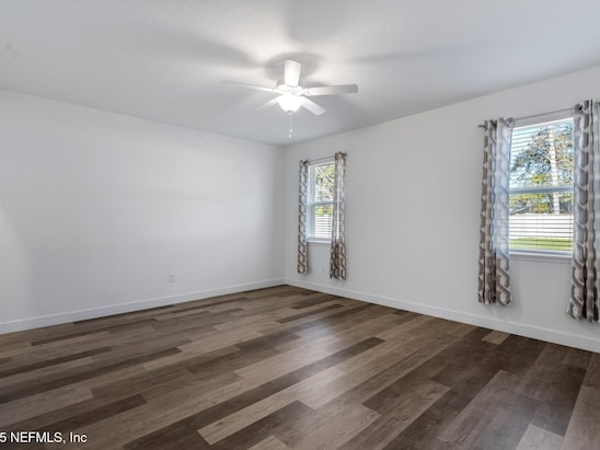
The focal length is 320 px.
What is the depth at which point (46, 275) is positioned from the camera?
3854 mm

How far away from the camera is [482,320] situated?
359 centimetres

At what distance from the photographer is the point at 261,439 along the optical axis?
70.6 inches

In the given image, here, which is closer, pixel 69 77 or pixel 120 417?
pixel 120 417

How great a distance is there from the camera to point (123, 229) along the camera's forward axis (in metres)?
4.42

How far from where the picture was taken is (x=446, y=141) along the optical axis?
3898 millimetres

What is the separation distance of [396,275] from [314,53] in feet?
9.97

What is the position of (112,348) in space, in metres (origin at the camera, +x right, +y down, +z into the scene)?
(-1.77, 1.17, 3.15)

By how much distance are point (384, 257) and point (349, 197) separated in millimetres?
1114

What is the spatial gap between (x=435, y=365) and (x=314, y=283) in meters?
3.15

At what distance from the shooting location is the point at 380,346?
3.09 meters

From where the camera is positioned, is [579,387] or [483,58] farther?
[483,58]

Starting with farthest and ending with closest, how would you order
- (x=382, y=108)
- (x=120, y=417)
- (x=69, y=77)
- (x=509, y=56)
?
1. (x=382, y=108)
2. (x=69, y=77)
3. (x=509, y=56)
4. (x=120, y=417)

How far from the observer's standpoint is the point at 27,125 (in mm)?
3755

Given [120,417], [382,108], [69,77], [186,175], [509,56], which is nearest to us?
[120,417]

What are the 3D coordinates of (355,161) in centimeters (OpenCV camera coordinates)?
(87, -99, 498)

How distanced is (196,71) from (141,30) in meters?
0.66

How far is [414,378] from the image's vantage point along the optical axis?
8.03 ft

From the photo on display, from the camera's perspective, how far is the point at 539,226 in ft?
10.5

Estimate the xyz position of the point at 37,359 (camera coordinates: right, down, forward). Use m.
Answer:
(-2.27, 1.17, 2.92)

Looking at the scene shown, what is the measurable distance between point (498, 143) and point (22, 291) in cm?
545

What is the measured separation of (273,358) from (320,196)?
3420 mm

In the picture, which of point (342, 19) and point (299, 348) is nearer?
point (342, 19)
